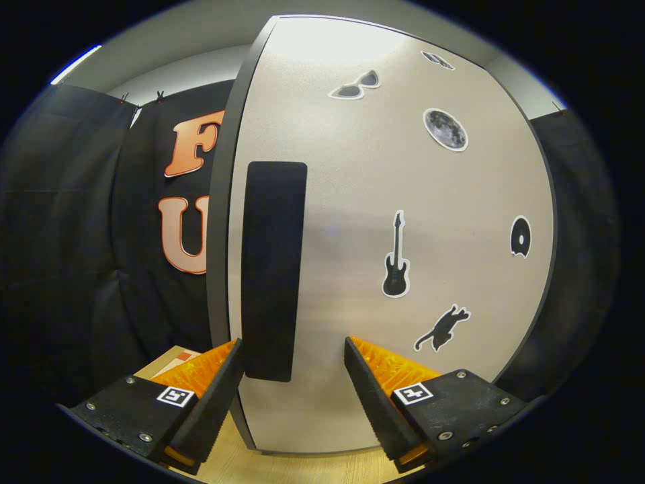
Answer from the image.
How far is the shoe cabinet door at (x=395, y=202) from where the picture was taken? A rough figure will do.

152 mm

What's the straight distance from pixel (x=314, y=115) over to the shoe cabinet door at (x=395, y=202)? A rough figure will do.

97 mm

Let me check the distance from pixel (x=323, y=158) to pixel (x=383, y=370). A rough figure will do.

161 mm

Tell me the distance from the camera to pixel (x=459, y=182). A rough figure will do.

156 mm

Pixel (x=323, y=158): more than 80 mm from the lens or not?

yes

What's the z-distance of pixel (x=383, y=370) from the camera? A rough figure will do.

102 mm

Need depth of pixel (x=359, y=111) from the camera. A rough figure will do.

147 mm

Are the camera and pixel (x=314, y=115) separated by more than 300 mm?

no

